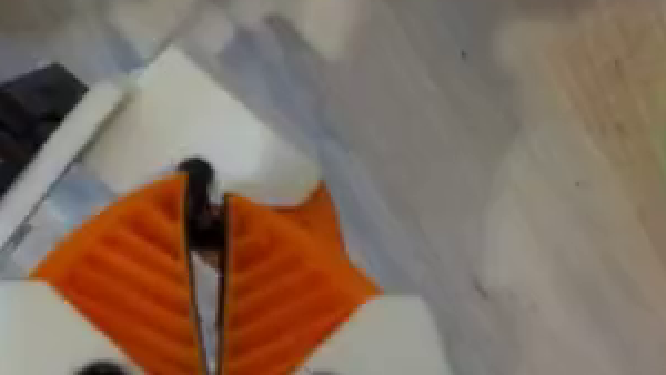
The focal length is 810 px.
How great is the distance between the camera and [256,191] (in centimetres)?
20.0

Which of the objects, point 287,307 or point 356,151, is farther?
point 356,151

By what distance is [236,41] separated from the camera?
0.37 m

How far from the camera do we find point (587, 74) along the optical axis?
0.37 metres

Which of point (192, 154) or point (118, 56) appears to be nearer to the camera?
point (192, 154)

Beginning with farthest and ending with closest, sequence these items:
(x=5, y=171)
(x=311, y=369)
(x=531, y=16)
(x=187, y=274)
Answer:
(x=531, y=16)
(x=5, y=171)
(x=187, y=274)
(x=311, y=369)

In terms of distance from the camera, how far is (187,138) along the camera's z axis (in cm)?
19.5

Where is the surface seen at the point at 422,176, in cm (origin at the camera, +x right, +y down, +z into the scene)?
(4.0, -0.5, 38.4)

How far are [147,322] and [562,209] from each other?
273 mm

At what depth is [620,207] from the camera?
386mm

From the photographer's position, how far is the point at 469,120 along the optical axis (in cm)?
37.7

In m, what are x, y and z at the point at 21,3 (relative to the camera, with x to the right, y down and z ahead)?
(-0.147, -0.088, 0.366)

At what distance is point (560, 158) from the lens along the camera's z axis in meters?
0.38

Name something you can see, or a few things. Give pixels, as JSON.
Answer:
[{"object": "thin dark screw", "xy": [194, 198]}]

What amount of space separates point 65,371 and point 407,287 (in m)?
0.28

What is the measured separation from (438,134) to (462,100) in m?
0.02

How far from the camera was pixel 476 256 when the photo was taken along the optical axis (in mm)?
394

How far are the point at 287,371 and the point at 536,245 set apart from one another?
10.51 inches
